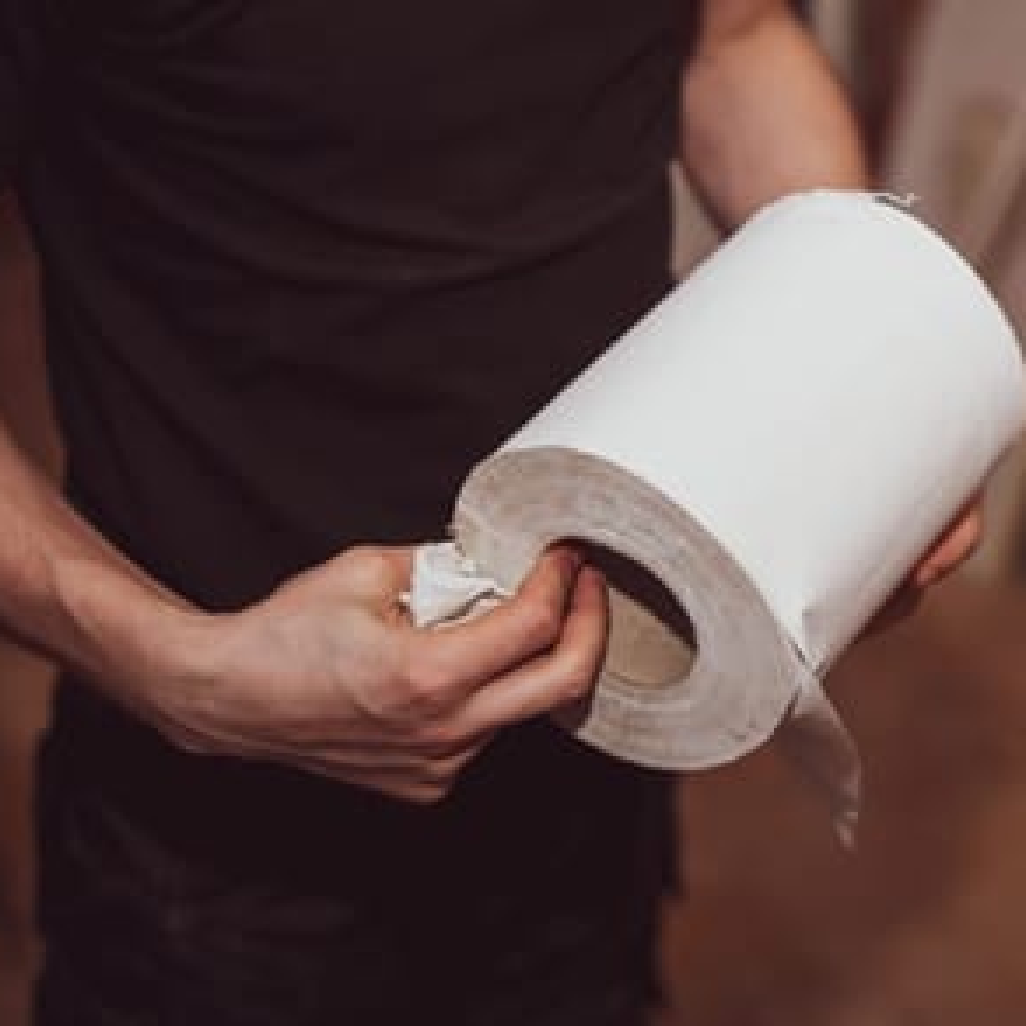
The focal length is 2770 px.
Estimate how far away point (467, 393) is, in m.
1.001
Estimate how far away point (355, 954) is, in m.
1.068
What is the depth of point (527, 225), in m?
0.986
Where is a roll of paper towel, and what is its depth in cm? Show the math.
Pixel: (754, 481)
Edge pixels: (572, 726), (943, 243)
Apparent span = sqrt((943 - 572)^2 + (726 - 243)^2) = 609 px
Real span ≈ 19.8 cm
Depth = focal length * real span / apparent span = 2770 * 19.8 / 609 = 90.1 cm
